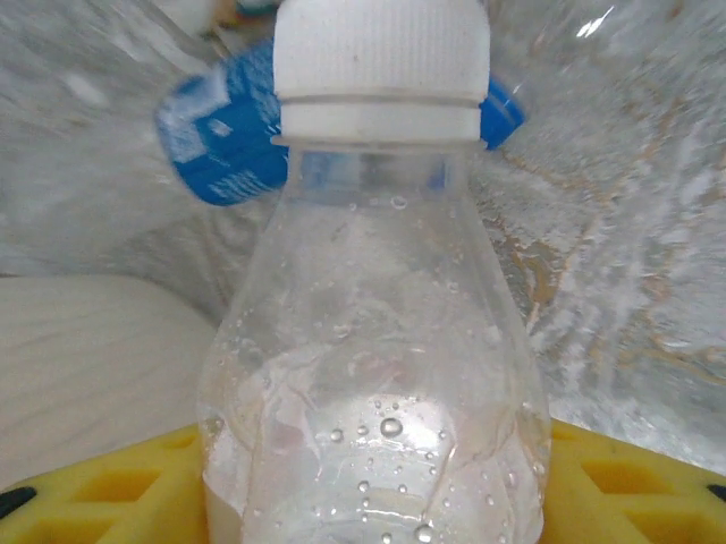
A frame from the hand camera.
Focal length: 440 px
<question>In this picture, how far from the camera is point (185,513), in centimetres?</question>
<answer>6.4 cm</answer>
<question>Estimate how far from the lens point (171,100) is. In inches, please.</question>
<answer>7.6 in</answer>
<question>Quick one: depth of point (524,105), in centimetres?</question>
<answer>20.9 cm</answer>
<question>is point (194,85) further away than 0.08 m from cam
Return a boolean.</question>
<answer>True</answer>
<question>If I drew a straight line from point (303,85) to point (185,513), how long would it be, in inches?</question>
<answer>2.6 in</answer>
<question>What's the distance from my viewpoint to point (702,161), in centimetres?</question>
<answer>19.2 cm</answer>
